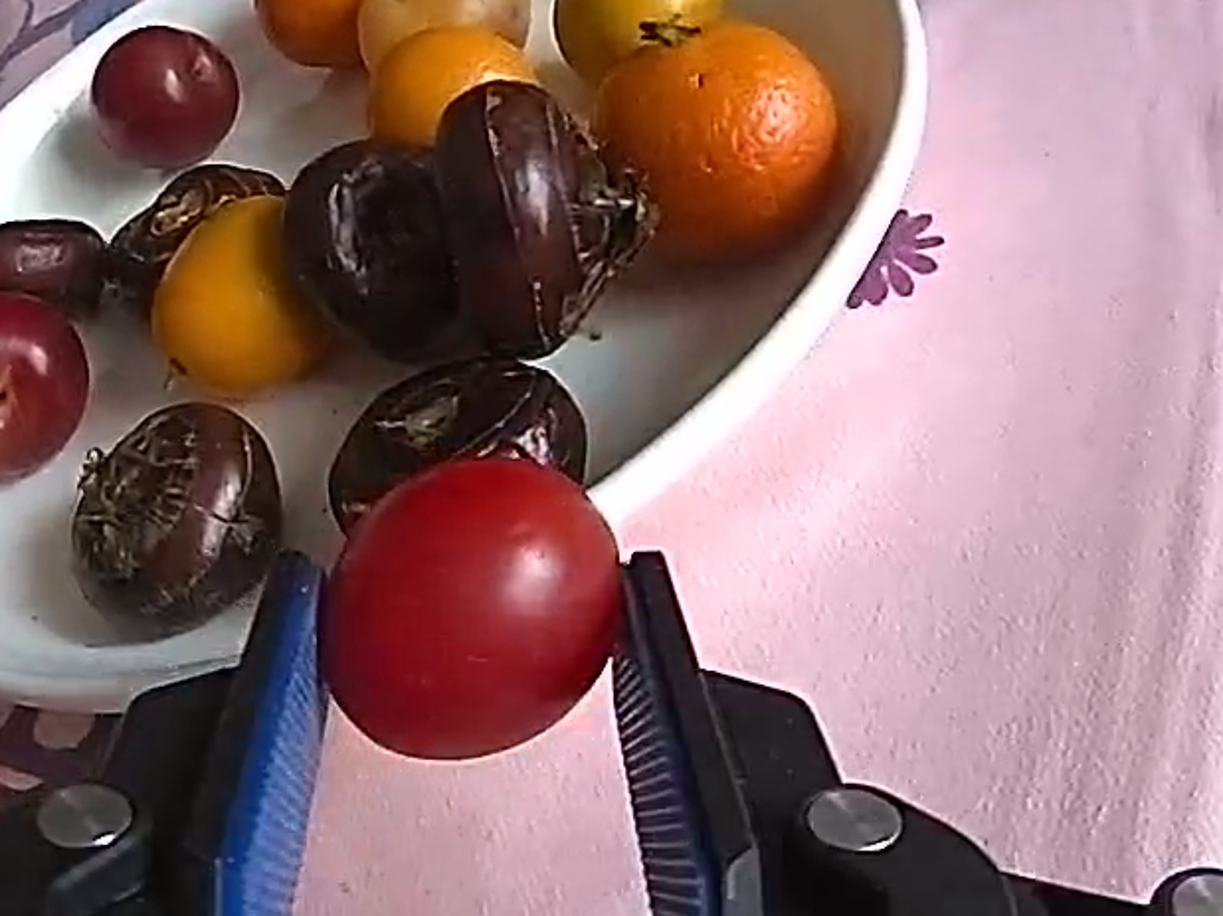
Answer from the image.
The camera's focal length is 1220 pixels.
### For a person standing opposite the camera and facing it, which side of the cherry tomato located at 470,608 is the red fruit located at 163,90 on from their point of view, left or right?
right

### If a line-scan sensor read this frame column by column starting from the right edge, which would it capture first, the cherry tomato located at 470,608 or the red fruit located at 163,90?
the cherry tomato

